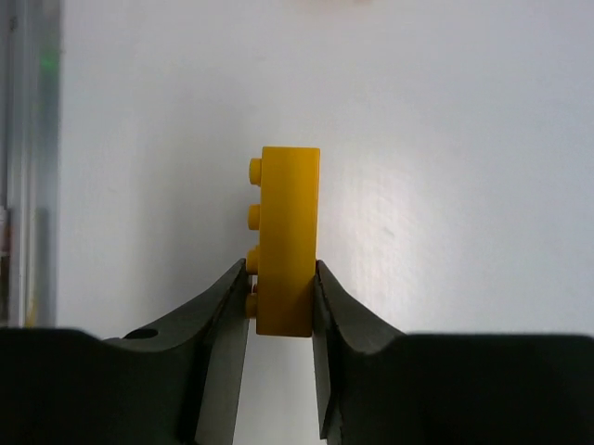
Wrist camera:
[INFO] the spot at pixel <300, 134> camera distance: 0.25 m.
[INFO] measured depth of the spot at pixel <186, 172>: 0.25 m.
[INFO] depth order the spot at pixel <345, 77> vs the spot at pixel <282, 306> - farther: The spot at pixel <345, 77>.
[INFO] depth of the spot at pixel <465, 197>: 0.25 m.
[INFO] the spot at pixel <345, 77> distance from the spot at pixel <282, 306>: 0.18 m.
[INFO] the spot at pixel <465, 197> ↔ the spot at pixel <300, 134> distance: 0.12 m.
